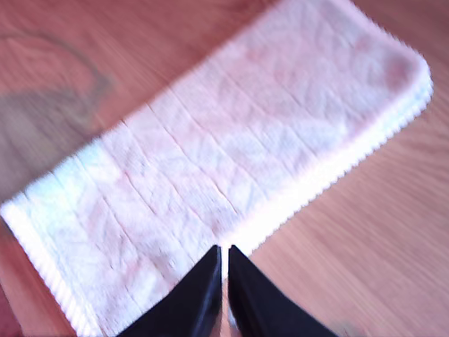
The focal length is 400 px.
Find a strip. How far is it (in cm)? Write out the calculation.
Pixel: (221, 160)
Endpoints: (50, 285), (386, 34)
Apparent size = √((386 − 50)² + (285 − 34)²) = 419 px
Physical size ≈ 27.9 cm
Depth = focal length × physical size / apparent size = 400 × 27.9 / 419 = 26.6 cm
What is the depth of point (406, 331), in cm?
21.5
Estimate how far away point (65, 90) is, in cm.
34.2
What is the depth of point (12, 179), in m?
0.309
